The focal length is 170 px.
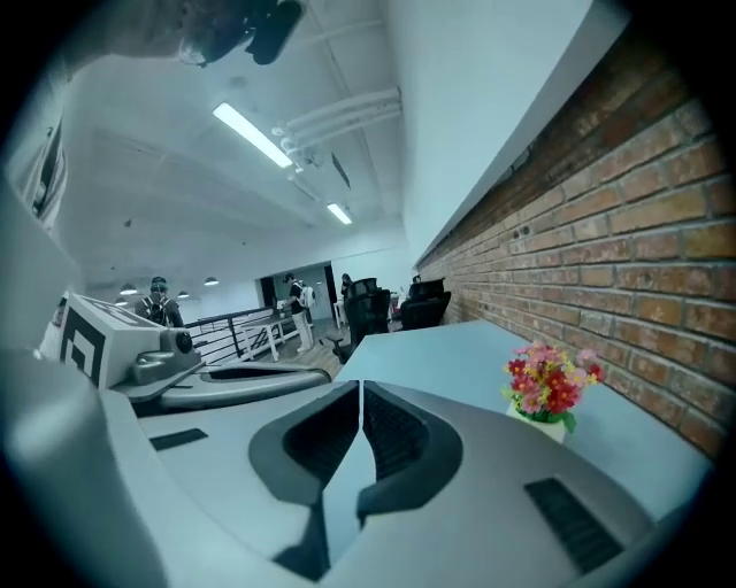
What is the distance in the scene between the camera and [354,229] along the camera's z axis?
4.83 metres

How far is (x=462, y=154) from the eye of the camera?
0.57 m

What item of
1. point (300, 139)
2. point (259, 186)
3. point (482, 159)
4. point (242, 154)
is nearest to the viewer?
point (482, 159)

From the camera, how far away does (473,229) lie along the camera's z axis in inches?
38.23

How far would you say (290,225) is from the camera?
481.0cm

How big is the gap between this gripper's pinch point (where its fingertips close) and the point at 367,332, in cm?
152.5

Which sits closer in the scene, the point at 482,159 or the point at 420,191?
the point at 482,159

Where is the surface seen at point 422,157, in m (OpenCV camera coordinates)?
(0.469, -1.138, 1.178)

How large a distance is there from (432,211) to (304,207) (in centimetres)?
363.5

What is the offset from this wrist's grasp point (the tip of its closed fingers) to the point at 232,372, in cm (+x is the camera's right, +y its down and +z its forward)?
(-10.0, 1.0, 0.7)

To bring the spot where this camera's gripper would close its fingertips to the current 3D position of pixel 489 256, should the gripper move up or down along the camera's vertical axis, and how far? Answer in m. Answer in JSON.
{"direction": "up", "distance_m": 0.270}

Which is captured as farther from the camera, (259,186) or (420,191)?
(259,186)

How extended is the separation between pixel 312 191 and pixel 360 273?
8.962 feet

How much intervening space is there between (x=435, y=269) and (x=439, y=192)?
1511 millimetres

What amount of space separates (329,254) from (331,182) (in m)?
2.61

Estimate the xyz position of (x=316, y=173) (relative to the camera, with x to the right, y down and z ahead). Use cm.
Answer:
(-71.2, -176.7, 217.7)

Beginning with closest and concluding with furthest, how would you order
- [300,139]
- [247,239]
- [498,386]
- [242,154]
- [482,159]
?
1. [498,386]
2. [482,159]
3. [300,139]
4. [242,154]
5. [247,239]

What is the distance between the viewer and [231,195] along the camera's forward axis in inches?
104.63

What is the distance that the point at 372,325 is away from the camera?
160.9cm

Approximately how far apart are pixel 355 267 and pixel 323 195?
2.36 meters

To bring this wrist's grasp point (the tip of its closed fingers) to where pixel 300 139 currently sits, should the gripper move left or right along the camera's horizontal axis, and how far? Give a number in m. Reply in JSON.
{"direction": "left", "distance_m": 0.695}

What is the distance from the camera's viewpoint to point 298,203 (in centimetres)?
367.8

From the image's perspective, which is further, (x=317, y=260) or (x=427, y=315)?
(x=317, y=260)

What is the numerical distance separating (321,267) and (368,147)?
11.804ft

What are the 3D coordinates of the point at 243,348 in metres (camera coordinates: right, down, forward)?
(-2.586, 1.128, 3.142)

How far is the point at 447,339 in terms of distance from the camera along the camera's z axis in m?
0.84

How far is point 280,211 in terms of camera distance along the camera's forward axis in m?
3.89
